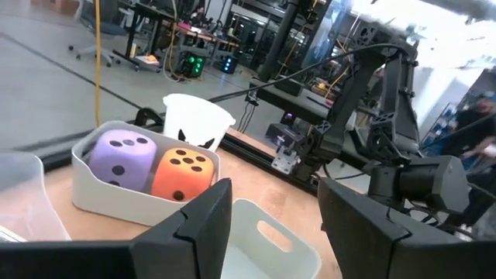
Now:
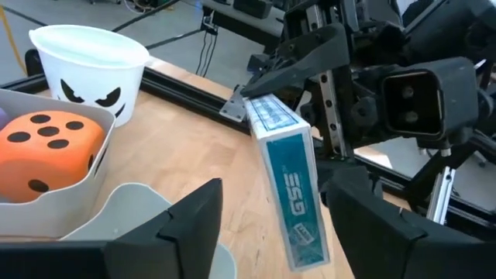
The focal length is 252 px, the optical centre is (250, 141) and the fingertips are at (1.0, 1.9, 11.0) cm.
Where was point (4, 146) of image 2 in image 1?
[169, 166]
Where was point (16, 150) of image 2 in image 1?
[175, 169]
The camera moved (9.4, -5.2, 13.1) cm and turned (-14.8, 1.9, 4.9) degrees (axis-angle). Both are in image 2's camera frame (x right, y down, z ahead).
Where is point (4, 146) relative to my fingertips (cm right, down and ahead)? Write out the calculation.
In image 1: (169, 166)
Lens distortion: small
Without the rotation = (169, 166) rotated by (14.8, -1.9, -4.9) degrees = (159, 108)
Disparity in x = 159 - 4 = 155 px
Pixels from centre = 159 - 250 = -91 px
Depth = (focal length · move right - pixels from centre · move ahead) / disparity = (252 · 9.4 - (-91) · 13.1) / 155 = (2368.8 - (-1192.1)) / 155 = 3560.9 / 155 = 23.0 cm
Right of the camera ≈ -22.7 cm
Down from the camera ≈ 0.5 cm
From the fingertips = (right, down, depth) - fingertips = (-22.7, 0.5, 23.0) - (1.0, 1.9, 11.0) = (-23.7, -1.4, 12.0) cm
Between the fingers? no
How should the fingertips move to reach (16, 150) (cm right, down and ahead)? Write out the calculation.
In image 1: (175, 169)
Lens distortion: small
Without the rotation = (175, 169) rotated by (14.8, -1.9, -4.9) degrees = (166, 110)
Disparity in x = 166 - 16 = 150 px
Pixels from centre = 166 - 250 = -84 px
Depth = (focal length · move right - pixels from centre · move ahead) / disparity = (252 · 9.4 - (-84) · 13.1) / 150 = (2368.8 - (-1100.4)) / 150 = 3469.2 / 150 = 23.1 cm
Right of the camera ≈ -21.7 cm
Down from the camera ≈ 0.8 cm
From the fingertips = (right, down, depth) - fingertips = (-21.7, 0.8, 23.1) - (1.0, 1.9, 11.0) = (-22.7, -1.1, 12.1) cm
Between the fingers? no
